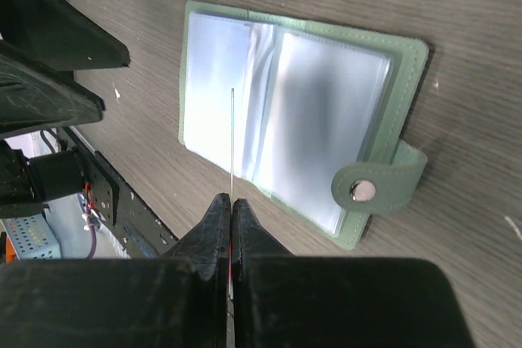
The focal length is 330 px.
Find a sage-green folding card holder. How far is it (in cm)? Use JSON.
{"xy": [311, 54], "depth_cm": 15.7}
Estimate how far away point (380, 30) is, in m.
0.140
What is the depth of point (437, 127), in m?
0.133
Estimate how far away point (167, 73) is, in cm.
26.8
